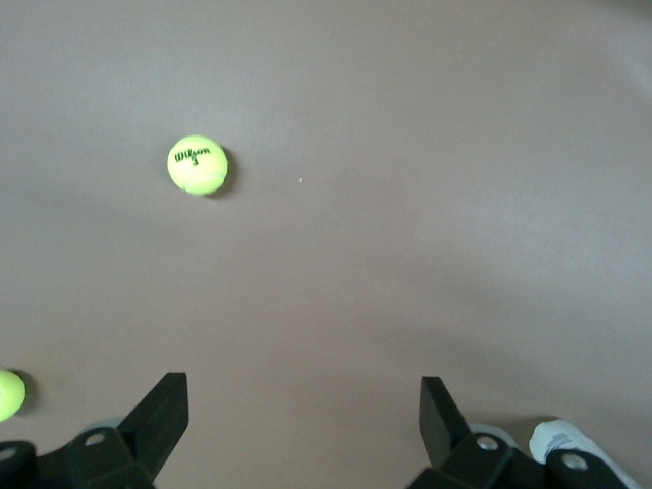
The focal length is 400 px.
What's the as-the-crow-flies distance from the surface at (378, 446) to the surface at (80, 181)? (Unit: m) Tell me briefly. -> Roughly 0.541 meters.
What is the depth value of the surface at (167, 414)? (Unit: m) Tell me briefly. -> Close to 0.133 meters.
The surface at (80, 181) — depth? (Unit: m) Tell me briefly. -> Around 0.513 meters.
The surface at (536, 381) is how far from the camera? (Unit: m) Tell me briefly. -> 0.540 meters from the camera.
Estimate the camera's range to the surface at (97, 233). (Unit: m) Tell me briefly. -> Somewhere near 0.522 meters.
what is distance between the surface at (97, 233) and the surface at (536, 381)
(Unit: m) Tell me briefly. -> Close to 0.628 meters.
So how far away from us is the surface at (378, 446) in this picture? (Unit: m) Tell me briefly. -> Maybe 0.556 meters.
